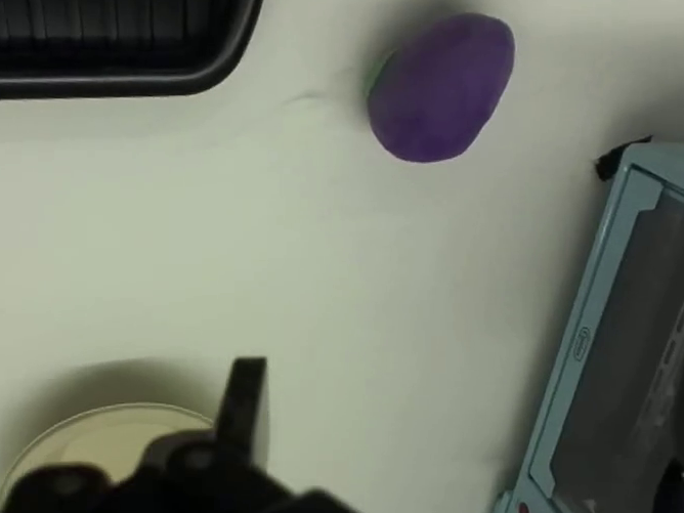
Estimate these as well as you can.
In this picture, how far from the camera is the plate at (107,442), in inches?
19.0
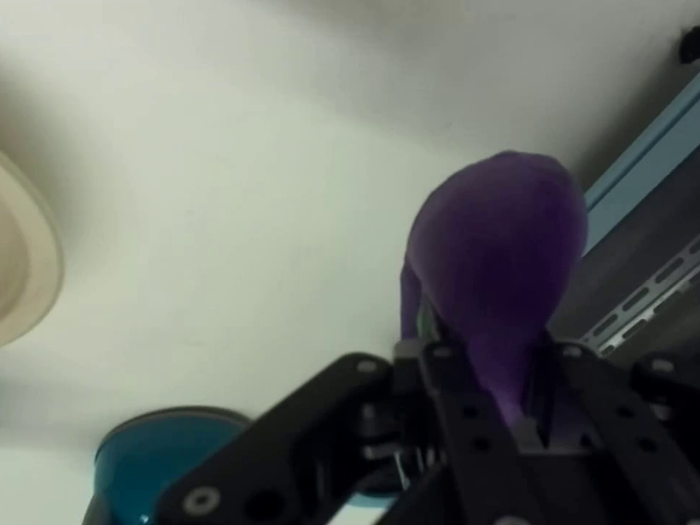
In this picture, how far from the camera is the toy at (505,234), in inches?
5.4
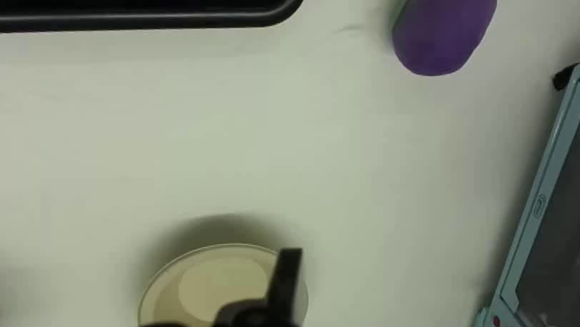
In this picture, how far from the camera is the spot at (81,8), in inches?
15.0
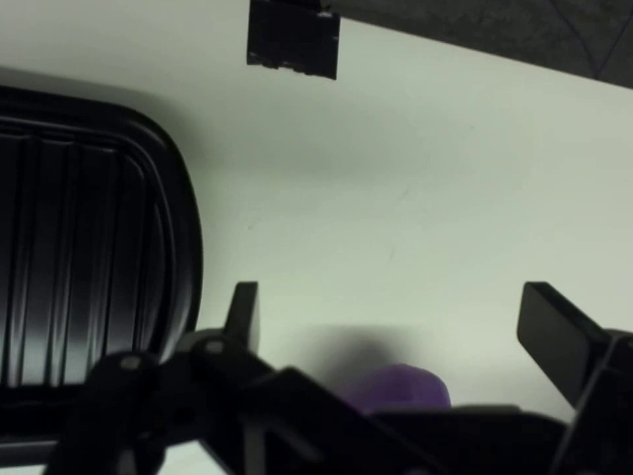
In this picture, how far from the camera is the black ribbed tray at (33,251), in inches?
8.2
